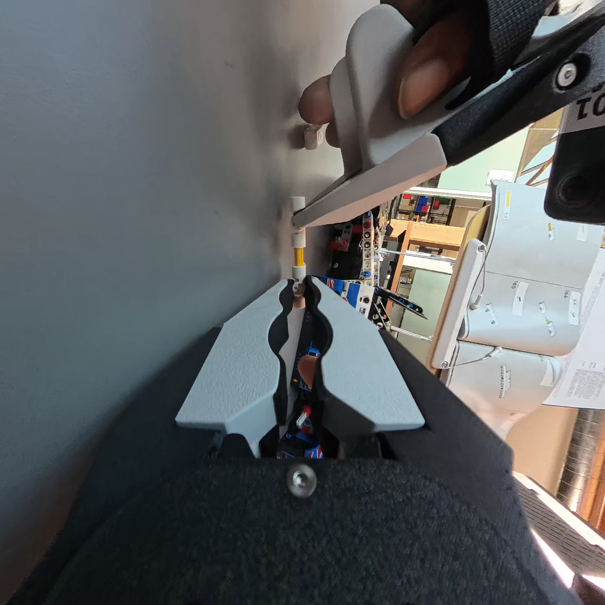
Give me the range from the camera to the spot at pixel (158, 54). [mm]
61 mm
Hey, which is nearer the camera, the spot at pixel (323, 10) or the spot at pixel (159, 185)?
the spot at pixel (159, 185)
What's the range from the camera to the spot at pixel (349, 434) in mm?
70 mm
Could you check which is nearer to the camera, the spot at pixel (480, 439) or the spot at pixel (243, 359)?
the spot at pixel (480, 439)
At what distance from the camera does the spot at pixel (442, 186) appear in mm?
3824 mm
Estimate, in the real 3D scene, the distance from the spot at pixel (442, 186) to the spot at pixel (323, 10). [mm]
4547 mm
